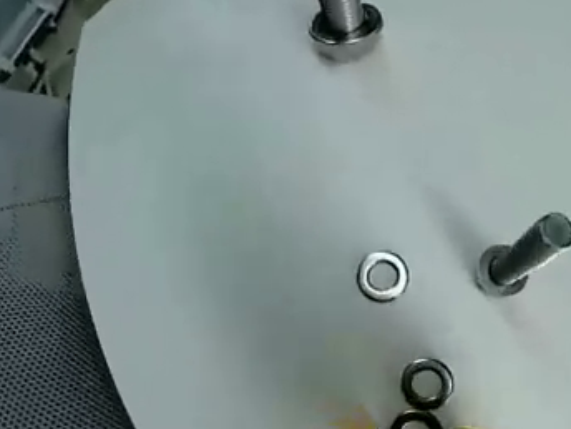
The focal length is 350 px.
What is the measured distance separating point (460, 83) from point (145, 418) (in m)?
0.215

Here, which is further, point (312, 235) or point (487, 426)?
point (312, 235)

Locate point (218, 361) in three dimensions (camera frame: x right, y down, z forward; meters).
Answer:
(-0.030, 0.057, 0.134)

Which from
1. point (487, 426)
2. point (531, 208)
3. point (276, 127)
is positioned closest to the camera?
point (487, 426)

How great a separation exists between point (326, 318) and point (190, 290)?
6.4 cm

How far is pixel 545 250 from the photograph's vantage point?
58 millimetres

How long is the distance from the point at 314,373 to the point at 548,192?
0.384 ft

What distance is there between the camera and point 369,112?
0.492 ft

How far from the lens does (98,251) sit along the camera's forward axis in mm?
182

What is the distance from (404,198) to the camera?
0.426 ft

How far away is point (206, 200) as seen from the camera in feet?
0.533

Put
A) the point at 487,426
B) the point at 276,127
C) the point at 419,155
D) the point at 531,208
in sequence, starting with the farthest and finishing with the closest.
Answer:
the point at 276,127 → the point at 419,155 → the point at 531,208 → the point at 487,426

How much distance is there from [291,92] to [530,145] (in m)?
0.114

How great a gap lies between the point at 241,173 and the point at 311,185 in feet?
0.115

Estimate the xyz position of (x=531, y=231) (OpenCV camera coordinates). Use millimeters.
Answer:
(52, 2, 61)

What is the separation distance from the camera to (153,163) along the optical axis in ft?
0.611

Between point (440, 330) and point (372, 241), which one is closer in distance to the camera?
point (440, 330)

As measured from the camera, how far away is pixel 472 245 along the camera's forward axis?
11.4cm

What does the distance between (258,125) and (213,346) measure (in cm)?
10.2

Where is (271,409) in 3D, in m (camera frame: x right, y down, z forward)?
(-0.009, 0.073, 0.119)

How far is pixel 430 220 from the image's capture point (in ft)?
0.404

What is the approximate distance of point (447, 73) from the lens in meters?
0.146
